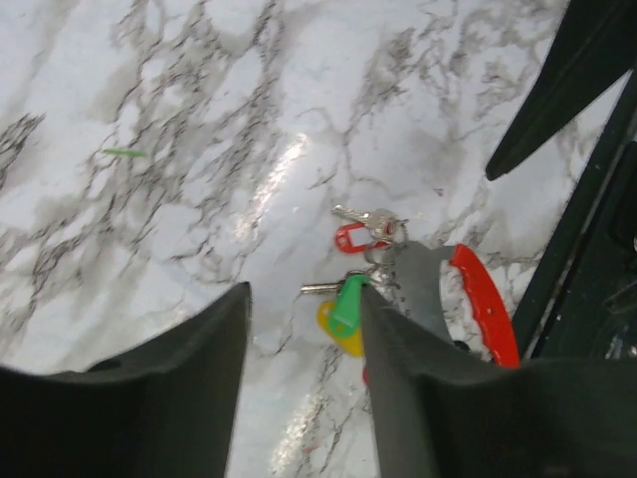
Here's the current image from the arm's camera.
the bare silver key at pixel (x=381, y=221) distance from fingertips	6.8 inches.
